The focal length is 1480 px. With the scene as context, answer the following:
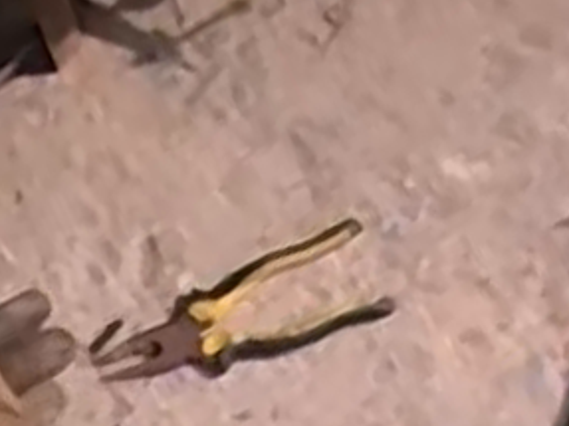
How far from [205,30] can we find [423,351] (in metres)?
0.289

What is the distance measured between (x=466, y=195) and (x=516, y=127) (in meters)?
0.061

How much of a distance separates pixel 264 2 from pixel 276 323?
24.7 centimetres

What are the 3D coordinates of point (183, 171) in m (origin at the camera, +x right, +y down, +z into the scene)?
(-0.074, -0.030, 1.090)

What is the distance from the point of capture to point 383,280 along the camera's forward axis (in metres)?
1.057

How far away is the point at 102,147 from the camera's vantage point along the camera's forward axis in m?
1.100

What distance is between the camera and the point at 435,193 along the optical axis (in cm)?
106.9

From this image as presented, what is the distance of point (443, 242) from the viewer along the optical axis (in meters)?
1.064

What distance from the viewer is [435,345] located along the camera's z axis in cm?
104.2

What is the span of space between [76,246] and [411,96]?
0.876 ft

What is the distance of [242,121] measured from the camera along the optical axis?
1092mm

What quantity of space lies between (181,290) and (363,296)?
13.2 centimetres

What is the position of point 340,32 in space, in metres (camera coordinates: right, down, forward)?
(0.041, -0.134, 1.106)

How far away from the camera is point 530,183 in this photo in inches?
41.66

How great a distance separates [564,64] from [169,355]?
0.355 metres

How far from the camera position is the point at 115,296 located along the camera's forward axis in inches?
41.32

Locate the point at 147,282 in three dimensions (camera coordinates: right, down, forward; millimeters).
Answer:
(-98, 50, 1060)

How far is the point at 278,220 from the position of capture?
1076mm
